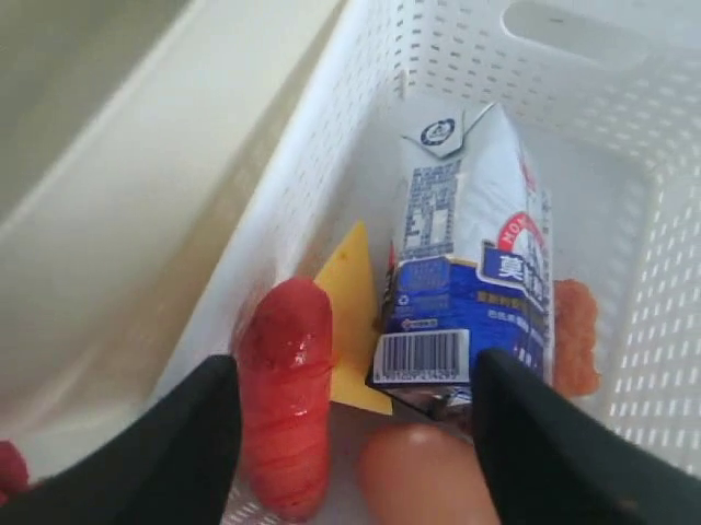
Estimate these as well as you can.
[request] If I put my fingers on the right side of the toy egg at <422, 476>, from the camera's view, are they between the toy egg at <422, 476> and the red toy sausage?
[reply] no
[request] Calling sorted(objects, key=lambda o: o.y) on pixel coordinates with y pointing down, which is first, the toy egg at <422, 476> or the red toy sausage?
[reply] the red toy sausage
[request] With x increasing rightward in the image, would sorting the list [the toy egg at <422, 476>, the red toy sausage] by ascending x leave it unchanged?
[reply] no
